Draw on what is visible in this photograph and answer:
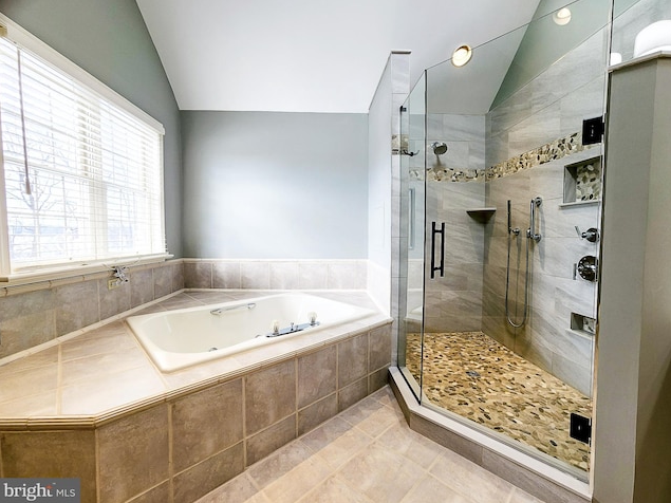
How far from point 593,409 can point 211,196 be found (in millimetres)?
3135

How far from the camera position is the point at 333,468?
123 cm

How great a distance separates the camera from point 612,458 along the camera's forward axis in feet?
3.19

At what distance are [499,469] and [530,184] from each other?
2.04 m

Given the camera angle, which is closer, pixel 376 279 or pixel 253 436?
pixel 253 436

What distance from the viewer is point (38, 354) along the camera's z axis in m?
1.27

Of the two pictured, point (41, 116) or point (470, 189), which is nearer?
point (41, 116)

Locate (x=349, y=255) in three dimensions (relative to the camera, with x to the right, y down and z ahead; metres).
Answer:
(0.15, 0.04, 2.80)

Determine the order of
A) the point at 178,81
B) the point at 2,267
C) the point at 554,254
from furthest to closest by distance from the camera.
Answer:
the point at 178,81
the point at 554,254
the point at 2,267

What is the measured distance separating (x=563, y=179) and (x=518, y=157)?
0.54 meters

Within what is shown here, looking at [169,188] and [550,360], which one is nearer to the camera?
[550,360]

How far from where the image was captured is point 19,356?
48.4 inches

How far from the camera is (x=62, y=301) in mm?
1447

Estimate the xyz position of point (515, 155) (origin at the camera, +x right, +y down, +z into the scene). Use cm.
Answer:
(164, -87, 230)

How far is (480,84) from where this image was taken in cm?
242

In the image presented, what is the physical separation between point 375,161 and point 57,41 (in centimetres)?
220

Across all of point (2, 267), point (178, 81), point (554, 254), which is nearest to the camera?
point (2, 267)

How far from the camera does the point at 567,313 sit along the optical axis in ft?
5.94

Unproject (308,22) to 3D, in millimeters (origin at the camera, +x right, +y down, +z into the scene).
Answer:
(-217, -1802, 1993)

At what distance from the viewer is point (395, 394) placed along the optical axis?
1790 mm

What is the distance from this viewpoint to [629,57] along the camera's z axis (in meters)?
1.32

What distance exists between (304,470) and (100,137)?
92.8 inches

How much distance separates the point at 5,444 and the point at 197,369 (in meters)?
0.56
